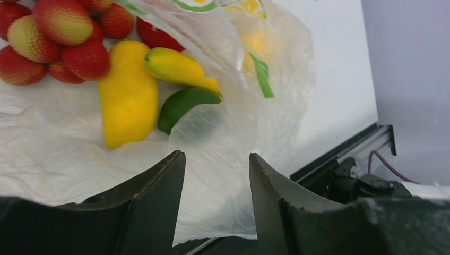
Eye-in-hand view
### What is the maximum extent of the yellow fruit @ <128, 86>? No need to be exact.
4 inches.

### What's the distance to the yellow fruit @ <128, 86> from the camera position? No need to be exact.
10 inches.

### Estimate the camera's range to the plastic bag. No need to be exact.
10 inches.

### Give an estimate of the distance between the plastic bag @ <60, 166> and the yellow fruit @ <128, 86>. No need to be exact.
5 inches.

